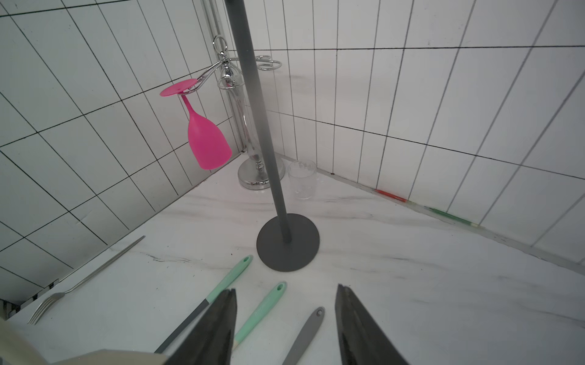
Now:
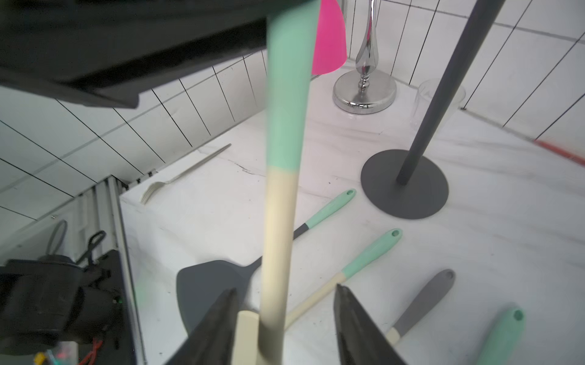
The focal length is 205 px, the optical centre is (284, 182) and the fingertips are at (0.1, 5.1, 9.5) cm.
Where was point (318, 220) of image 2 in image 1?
[217, 292]
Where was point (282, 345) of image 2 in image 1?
out of view
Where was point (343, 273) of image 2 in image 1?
[236, 338]
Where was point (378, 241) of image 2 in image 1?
[266, 298]
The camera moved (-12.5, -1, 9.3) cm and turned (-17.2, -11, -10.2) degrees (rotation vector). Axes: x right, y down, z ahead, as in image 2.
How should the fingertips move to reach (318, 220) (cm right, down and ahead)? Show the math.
Same point in image 1: (217, 292)
Lens distortion: small
Corrected for the turn = (217, 292) rotated by (17.2, 11, 10.2) degrees = (252, 211)
Parallax in x = 252 − 318 = -66 px
Pixels from centre = 252 − 284 = -32 px
Depth = (focal length × move right − pixels from centre × move ahead) ÷ parallax = (205 × (-12.5) − (-32) × 9.3) ÷ (-66) = (-2562.5 − (-297.6)) ÷ (-66) = -2264.9 ÷ (-66) = 34.3 cm
Right of the camera ≈ 5.7 cm
Down from the camera ≈ 5.9 cm
From the fingertips = (right, down, depth) − fingertips = (5.7, 5.9, 34.3) − (0.1, 5.1, 9.5) = (5.6, 0.8, 24.8) cm
Would closing now pinch that exact spot? no
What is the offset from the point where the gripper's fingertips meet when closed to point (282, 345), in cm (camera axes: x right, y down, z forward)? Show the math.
Same point in image 1: out of view, so can't triangulate
Estimated depth ≈ 9.4 cm
Right of the camera ≈ -0.1 cm
Down from the camera ≈ 7.0 cm
From the fingertips = (right, down, depth) − fingertips = (-0.1, 7.0, 9.4) − (0.1, 5.1, 9.5) = (-0.2, 1.9, -0.1) cm
Would closing now pinch that exact spot? maybe
